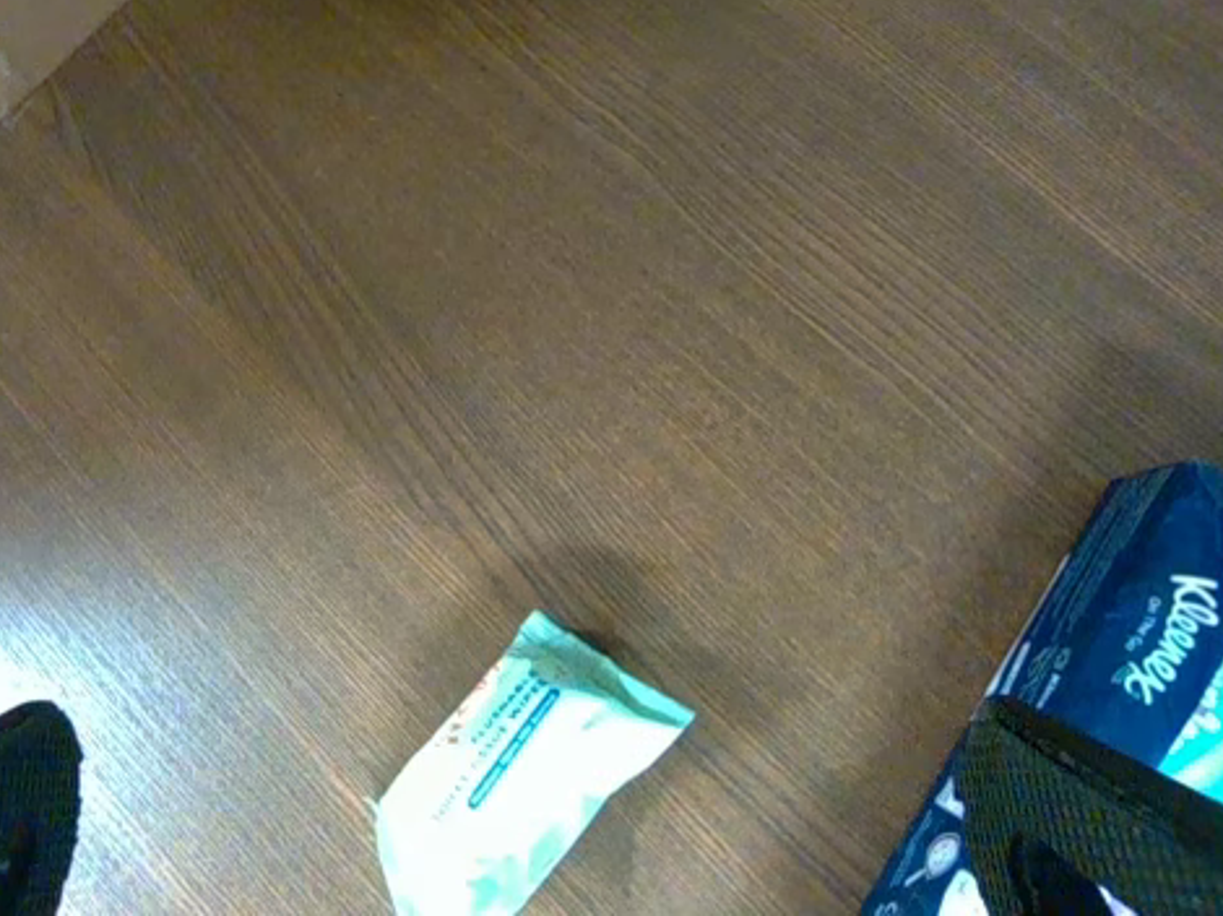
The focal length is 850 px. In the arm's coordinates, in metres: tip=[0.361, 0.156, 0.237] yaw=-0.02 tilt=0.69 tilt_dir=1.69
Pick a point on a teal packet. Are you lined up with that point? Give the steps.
Teal packet: at (558, 729)
Going straight down, the gripper lands at: (611, 678)
Gap right in the picture ≈ -0.018 m
Gap up in the picture ≈ -0.017 m
Picture right, in the arm's axes = (cos(yaw), sin(yaw)) = (cos(-0.02), sin(-0.02)) = (1.000, -0.020)
Picture up, in the arm's axes = (-sin(yaw), cos(yaw)) = (0.020, 1.000)
Move = gap right × picture right + gap up × picture up = -0.018 × (1.000, -0.020) + (-0.017) × (0.020, 1.000) = (-0.018, -0.017) m
New position = tip + move = (0.361, 0.156) + (-0.018, -0.017) = (0.343, 0.139) m
Distance to move = √((-0.018)² + (-0.017)²) = 0.025 m
Lined up (within 0.02 m)? 0.025 ≥ 0.02, so no
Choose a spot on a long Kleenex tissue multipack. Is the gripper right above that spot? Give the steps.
Long Kleenex tissue multipack: at (1193, 651)
Going straight down, the gripper lands at: (611, 678)
Gap right in the picture ≈ 0.180 m
Gap up in the picture ≈ 0.011 m
Picture right, in the arm's axes = (cos(yaw), sin(yaw)) = (cos(-0.02), sin(-0.02)) = (1.000, -0.020)
Picture up, in the arm's axes = (-sin(yaw), cos(yaw)) = (0.020, 1.000)
Move = gap right × picture right + gap up × picture up = 0.180 × (1.000, -0.020) + 0.011 × (0.020, 1.000) = (0.180, 0.007) m
New position = tip + move = (0.361, 0.156) + (0.180, 0.007) = (0.541, 0.163) m
Distance to move = √(0.180² + 0.007²) = 0.180 m
Lined up (within 0.02 m)? 0.180 ≥ 0.02, so no
